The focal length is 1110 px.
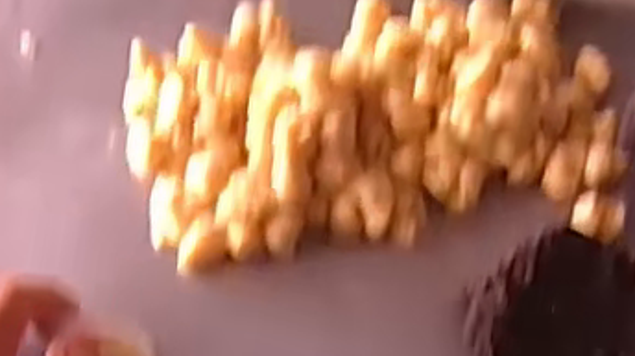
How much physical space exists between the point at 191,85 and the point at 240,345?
0.449 feet

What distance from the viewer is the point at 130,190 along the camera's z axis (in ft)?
1.874

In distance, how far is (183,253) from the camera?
1.776ft

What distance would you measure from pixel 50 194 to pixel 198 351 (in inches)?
4.57

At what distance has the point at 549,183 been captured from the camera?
1.846 ft

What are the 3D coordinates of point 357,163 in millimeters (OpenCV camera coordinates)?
(20, -7, 548)

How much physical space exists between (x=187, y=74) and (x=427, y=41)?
127 mm

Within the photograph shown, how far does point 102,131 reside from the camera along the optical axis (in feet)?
1.944

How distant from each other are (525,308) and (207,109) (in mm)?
188

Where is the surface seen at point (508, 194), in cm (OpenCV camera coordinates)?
(9.9, 0.9, 56.8)

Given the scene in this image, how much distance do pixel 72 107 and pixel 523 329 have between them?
268mm

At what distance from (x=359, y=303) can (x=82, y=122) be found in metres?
0.181

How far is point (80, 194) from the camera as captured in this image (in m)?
0.572

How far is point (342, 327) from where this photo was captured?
537 mm

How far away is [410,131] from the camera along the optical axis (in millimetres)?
560

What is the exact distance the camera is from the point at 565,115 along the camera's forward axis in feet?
1.885

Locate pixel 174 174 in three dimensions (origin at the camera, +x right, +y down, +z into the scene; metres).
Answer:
(-0.072, -0.002, 0.558)

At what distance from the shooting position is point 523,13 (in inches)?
23.81
